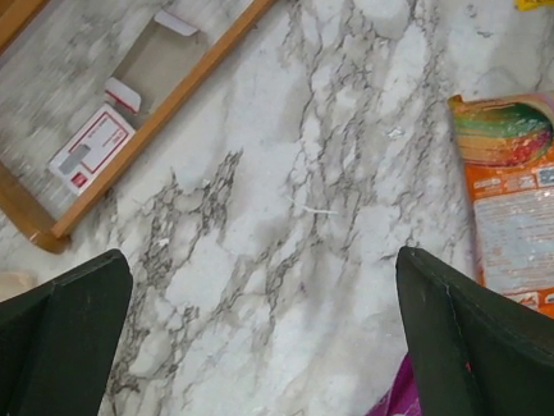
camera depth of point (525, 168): 31.2 centimetres
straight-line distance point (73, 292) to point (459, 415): 8.5 centimetres
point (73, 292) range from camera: 11.1 centimetres
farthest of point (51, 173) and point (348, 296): point (51, 173)
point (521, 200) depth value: 31.0 centimetres
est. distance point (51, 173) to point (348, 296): 26.0 centimetres
